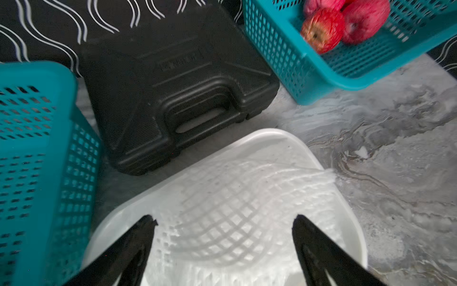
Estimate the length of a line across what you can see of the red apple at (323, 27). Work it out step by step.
Real size ≈ 6.3 cm
Edges: (312, 15), (338, 42)
Size in pixels = sqrt((338 - 312)^2 + (42 - 15)^2) = 37 px
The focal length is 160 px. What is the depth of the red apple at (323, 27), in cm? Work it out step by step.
Distance = focal length * real size / size in pixels = 160 * 6.3 / 37 = 27.2 cm
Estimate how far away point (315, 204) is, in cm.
16.1
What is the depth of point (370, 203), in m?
0.23
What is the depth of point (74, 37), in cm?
23.8
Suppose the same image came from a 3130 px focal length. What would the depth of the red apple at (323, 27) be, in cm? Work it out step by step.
Distance = focal length * real size / size in pixels = 3130 * 6.3 / 37 = 532.9 cm
